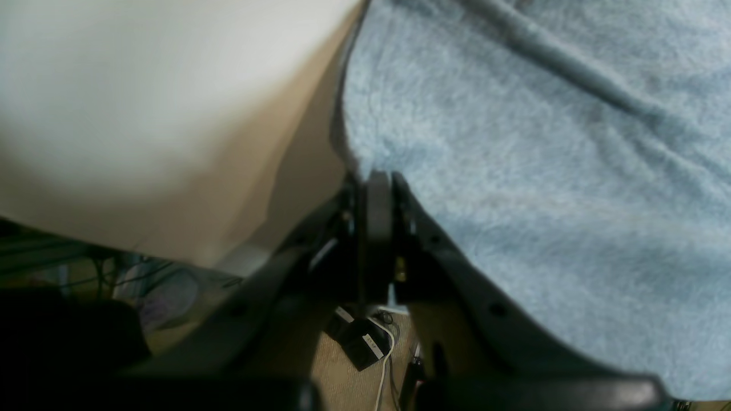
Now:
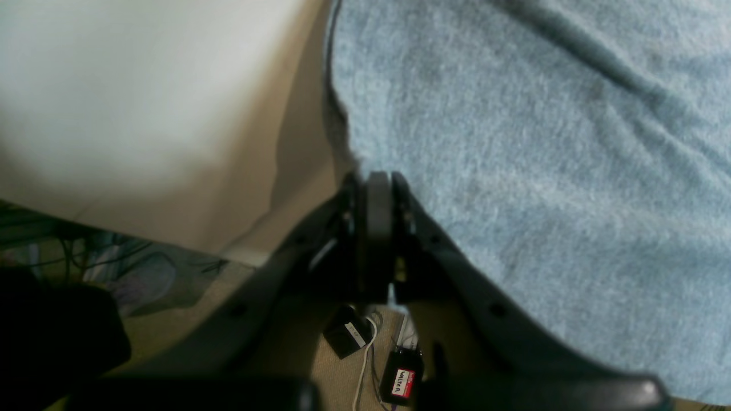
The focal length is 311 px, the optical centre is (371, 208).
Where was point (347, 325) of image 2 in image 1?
[365, 337]
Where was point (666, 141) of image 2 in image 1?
[667, 158]
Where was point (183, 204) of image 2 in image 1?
[221, 229]
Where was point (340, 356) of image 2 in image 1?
[358, 368]
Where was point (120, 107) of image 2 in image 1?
[166, 144]
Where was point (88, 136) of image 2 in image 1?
[138, 170]
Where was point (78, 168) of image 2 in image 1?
[130, 199]
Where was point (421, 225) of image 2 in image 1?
on the gripper
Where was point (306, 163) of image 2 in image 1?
[330, 188]
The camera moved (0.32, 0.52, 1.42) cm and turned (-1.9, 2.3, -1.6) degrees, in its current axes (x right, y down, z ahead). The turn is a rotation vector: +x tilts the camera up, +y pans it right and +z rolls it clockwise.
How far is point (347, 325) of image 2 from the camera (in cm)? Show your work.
Same point in image 1: (365, 337)
Lens distortion: small
Corrected for the turn = (365, 337) rotated by (1.9, -2.3, 1.6) degrees = (349, 325)
Parallax in x = 349 − 347 = 2 px, too small to triangulate
Depth by eye ≈ 83.4 cm
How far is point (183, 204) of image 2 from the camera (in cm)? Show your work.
Same point in image 1: (221, 229)
Lens distortion: small
Corrected for the turn = (221, 229) rotated by (1.9, -2.3, 1.6) degrees = (205, 215)
Parallax in x = 205 − 183 = 22 px
Pixels from centre = 205 − 371 = -166 px
Depth = (focal length × move right − pixels from centre × move ahead) / parallax = (311 × 0.32 − (-166) × 1.42) / 22 = (99.52 − (-235.72)) / 22 = 335.24 / 22 = 15.2 cm
